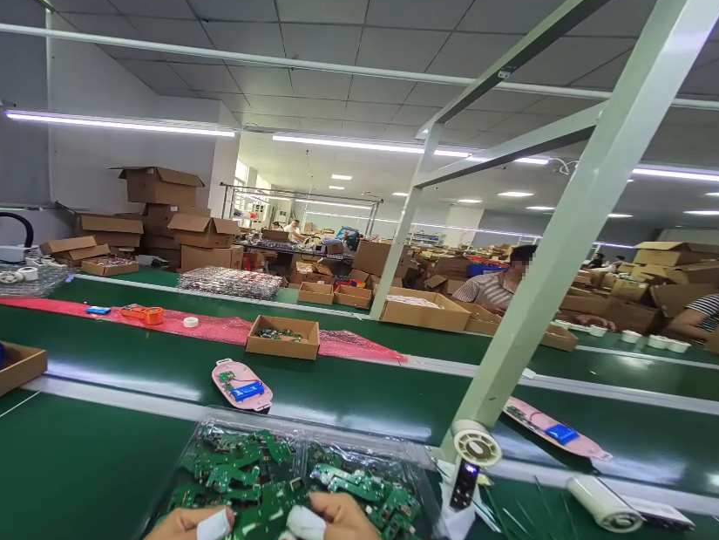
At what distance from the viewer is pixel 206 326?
0.85 metres

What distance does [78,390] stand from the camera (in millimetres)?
452

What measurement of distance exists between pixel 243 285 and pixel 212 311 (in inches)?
9.25

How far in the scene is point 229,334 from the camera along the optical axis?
2.769 ft

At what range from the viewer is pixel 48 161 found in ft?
5.51

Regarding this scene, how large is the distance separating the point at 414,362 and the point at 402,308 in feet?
1.23

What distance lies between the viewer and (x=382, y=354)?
96.9cm

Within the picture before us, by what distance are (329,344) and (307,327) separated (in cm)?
10.5

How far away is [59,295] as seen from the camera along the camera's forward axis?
34.86 inches

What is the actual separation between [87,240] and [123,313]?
2.965 feet

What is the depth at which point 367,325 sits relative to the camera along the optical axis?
4.235 feet

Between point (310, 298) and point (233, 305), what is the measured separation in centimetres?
38.8

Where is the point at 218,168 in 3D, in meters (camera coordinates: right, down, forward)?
(-1.840, -1.790, 3.241)

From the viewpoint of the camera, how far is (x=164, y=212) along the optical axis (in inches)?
99.43

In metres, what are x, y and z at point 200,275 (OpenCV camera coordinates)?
(-0.808, 0.042, 1.264)

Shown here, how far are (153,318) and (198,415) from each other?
1.726ft

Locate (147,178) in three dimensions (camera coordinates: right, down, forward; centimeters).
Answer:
(-212.0, -123.8, 231.3)

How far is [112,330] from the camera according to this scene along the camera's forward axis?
0.76 metres
